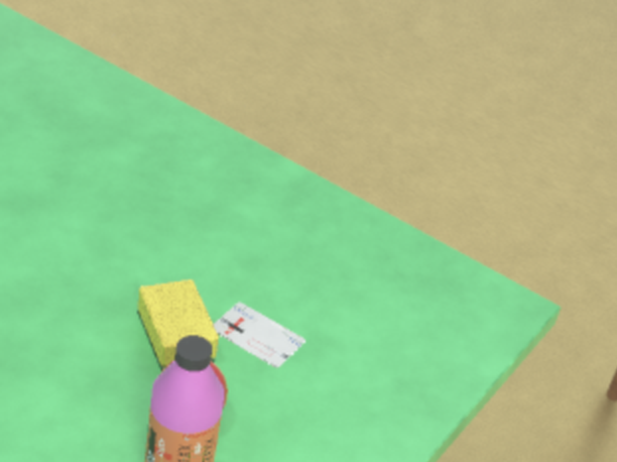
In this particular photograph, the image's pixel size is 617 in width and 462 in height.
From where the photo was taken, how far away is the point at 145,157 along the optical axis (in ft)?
5.041

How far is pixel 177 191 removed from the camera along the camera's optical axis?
58.91 inches

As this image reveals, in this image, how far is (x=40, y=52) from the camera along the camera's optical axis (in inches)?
65.91

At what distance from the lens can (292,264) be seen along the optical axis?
1428 mm

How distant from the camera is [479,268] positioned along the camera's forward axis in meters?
1.472

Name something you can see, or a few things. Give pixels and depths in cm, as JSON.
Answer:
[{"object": "card", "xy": [258, 334], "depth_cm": 133.4}, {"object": "bottle", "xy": [183, 429], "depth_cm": 107.7}]

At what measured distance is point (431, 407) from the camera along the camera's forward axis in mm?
1292

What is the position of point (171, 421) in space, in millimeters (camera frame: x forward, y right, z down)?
(1074, -114, 159)

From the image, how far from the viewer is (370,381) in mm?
1307

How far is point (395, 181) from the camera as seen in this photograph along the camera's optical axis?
280.5cm

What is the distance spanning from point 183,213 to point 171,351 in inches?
9.85

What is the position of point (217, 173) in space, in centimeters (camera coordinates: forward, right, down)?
(153.4, -10.8, -6.8)
